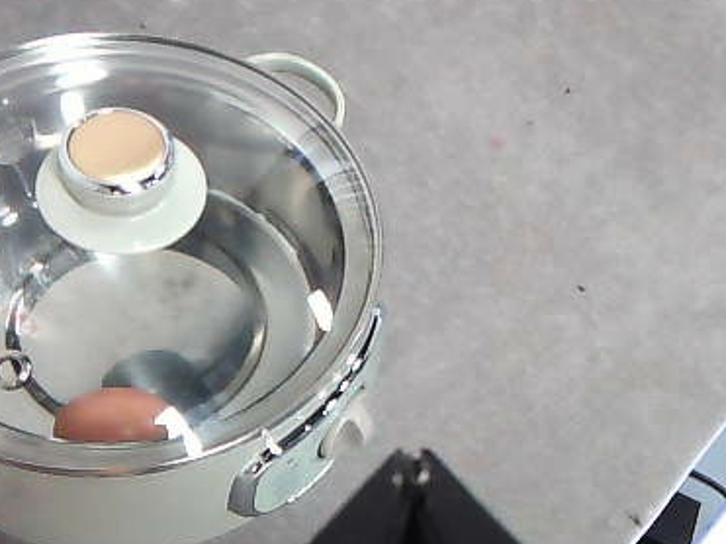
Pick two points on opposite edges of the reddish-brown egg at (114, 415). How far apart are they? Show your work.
Actual span ≈ 4.7 cm
Opposite edges: (55, 415), (157, 415)
Apparent span = 157 - 55 = 102 px
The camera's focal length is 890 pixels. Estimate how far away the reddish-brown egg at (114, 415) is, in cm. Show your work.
Distance = focal length × actual span / apparent span = 890 × 4.7 / 102 = 41.0 cm
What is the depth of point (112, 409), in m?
0.406
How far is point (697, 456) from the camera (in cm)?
56.2
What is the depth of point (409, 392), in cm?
54.9
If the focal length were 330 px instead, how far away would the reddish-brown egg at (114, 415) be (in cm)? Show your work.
Distance = focal length × actual span / apparent span = 330 × 4.7 / 102 = 15.2 cm
